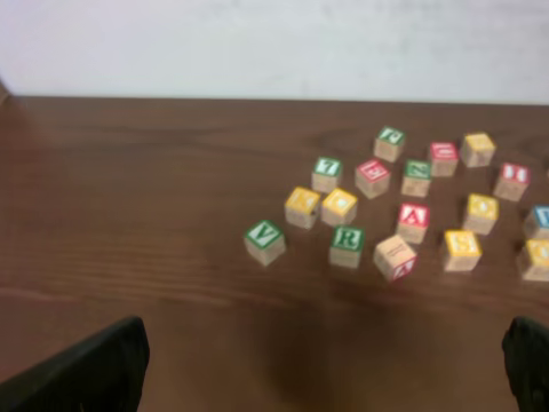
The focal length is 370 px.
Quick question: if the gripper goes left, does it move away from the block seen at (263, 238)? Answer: no
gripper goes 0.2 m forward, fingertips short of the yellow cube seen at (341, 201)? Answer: yes
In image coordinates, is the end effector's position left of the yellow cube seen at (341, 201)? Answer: yes
